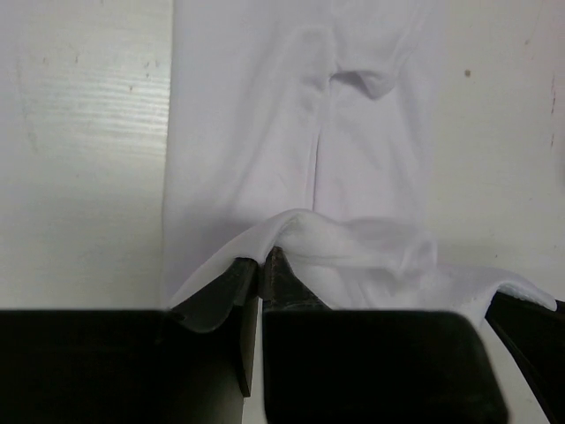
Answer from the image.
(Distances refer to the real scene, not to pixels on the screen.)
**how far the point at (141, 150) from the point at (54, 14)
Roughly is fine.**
10 centimeters.

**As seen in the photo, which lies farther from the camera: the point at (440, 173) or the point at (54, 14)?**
The point at (440, 173).

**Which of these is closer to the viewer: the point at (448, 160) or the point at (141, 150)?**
The point at (141, 150).

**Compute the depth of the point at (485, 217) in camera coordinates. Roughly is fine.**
34 centimeters.

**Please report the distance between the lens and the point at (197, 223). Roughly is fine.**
26 centimeters.

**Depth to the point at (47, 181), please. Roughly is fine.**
23 centimeters.

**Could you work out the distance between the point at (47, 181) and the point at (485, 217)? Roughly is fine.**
37 centimeters.

